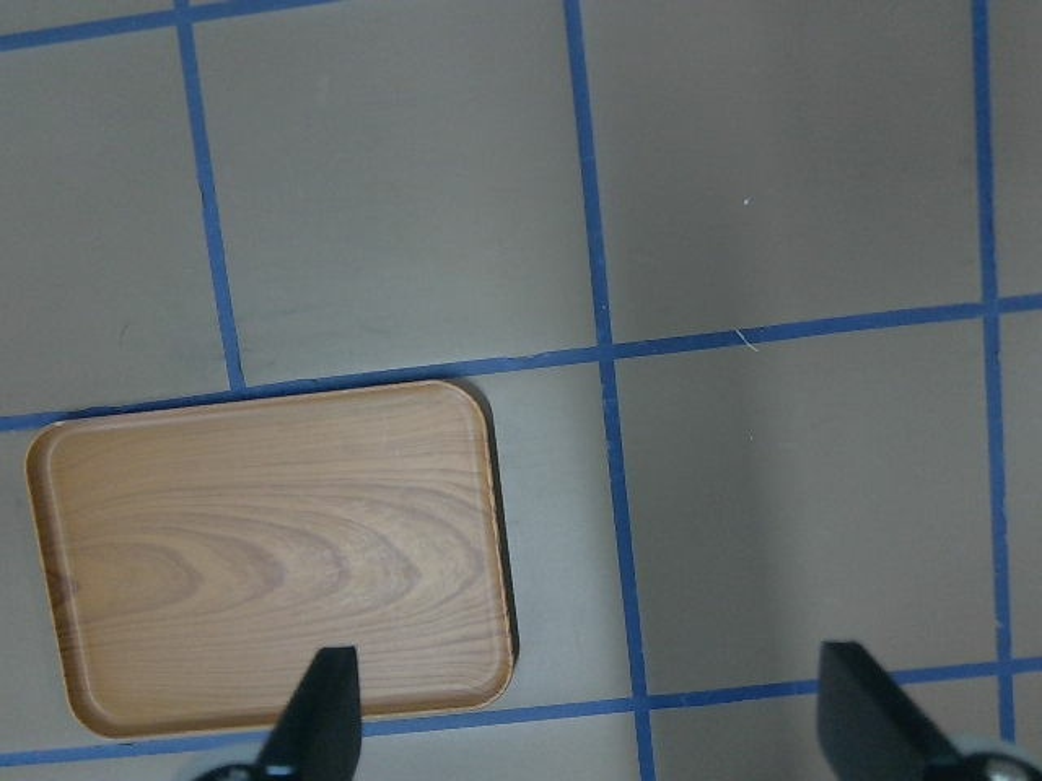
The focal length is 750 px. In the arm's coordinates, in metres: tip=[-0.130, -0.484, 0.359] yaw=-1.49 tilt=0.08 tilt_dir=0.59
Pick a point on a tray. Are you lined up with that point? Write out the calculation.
Tray: pixel (222, 541)
Where the gripper would land: (569, 454)
Gap right in the image ≈ -0.247 m
Gap up in the image ≈ -0.057 m
Image right, in the arm's axes = (cos(yaw), sin(yaw)) = (cos(-1.49), sin(-1.49)) = (0.081, -0.997)
Image up, in the arm's axes = (-sin(yaw), cos(yaw)) = (0.997, 0.081)
Move = gap right * image right + gap up * image up = -0.247 * (0.081, -0.997) + (-0.057) * (0.997, 0.081) = (-0.077, 0.242) m
New position = tip + move = (-0.130, -0.484) + (-0.077, 0.242) = (-0.207, -0.242) m
Distance to move = sqrt((-0.077)^2 + 0.242^2) = 0.254 m
Lined up (within 0.02 m)? 0.254 >= 0.02, so no
